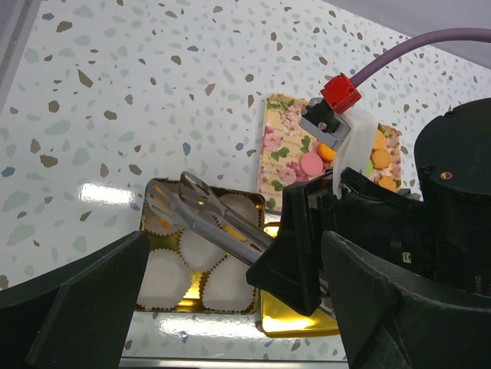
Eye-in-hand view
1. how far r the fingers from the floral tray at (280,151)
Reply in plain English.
roughly 39.3cm
